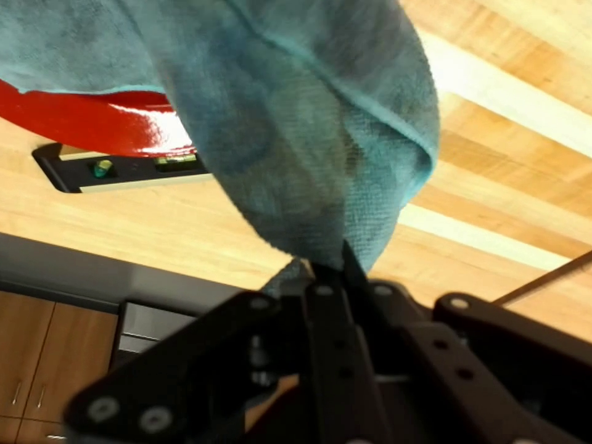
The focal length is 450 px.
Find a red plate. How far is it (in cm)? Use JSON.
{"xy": [86, 123], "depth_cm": 30.0}
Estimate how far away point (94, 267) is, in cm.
234.8
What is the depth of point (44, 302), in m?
2.480
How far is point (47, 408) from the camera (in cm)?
219.6
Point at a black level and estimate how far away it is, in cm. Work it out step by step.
Position in the image: (123, 169)
Opposite edges: (39, 166), (199, 179)
Span in pixels = √((199 − 39)² + (179 − 166)²) = 161 px
Real span ≈ 12.0 cm
Distance from the camera = focal length × real span / span in pixels = 450 × 12.0 / 161 = 33.5 cm
